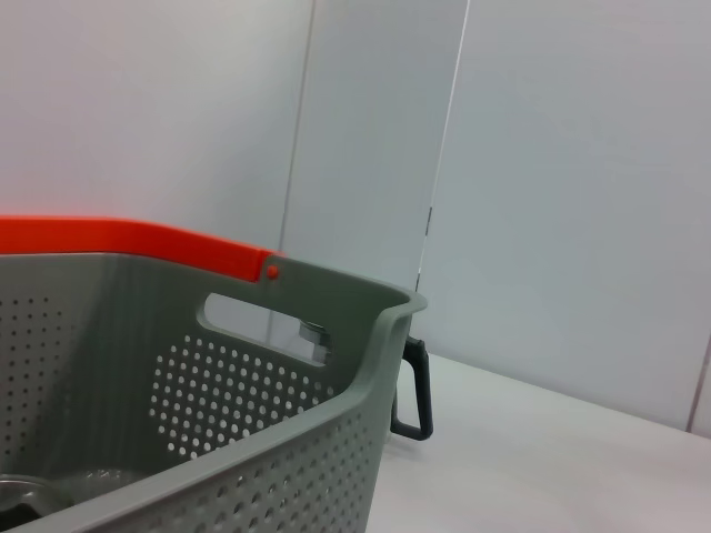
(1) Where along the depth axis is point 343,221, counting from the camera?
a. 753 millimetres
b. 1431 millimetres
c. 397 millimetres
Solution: a
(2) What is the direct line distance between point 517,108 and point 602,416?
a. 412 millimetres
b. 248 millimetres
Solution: a
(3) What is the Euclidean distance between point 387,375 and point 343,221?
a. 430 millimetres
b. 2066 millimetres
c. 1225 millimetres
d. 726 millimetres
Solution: a
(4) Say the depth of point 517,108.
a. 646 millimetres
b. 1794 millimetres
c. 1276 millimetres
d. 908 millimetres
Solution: d
